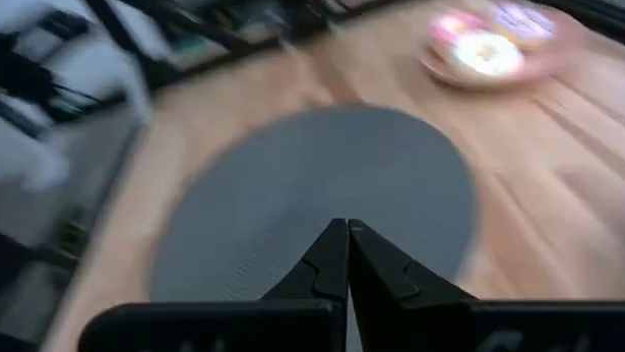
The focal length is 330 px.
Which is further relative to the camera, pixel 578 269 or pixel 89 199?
pixel 89 199

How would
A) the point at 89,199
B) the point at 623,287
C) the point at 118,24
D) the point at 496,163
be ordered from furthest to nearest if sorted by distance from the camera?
the point at 118,24 > the point at 89,199 > the point at 496,163 > the point at 623,287

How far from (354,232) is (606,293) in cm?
24.9

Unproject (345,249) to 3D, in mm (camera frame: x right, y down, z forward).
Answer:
(8, 18, 80)

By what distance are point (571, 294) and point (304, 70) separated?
513 mm

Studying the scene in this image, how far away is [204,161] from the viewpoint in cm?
50.8

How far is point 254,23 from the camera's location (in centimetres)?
81.2

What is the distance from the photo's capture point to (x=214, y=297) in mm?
329

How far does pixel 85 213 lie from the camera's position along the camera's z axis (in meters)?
0.504

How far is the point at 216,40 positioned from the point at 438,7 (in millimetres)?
460

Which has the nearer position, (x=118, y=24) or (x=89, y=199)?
(x=89, y=199)

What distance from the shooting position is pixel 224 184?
1.472ft

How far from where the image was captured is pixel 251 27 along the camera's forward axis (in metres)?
0.796

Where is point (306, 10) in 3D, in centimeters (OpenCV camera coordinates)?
(-1.2, -34.2, 68.1)

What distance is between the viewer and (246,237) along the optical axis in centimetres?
37.1

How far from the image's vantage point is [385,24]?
64.7cm

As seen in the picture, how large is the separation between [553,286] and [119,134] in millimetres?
726

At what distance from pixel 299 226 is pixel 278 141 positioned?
162 mm

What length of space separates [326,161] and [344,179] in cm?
4.3

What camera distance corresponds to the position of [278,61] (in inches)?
26.64

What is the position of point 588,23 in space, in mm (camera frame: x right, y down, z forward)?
(378, -208, 440)

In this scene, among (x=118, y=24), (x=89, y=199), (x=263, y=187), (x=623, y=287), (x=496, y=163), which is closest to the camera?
(x=623, y=287)
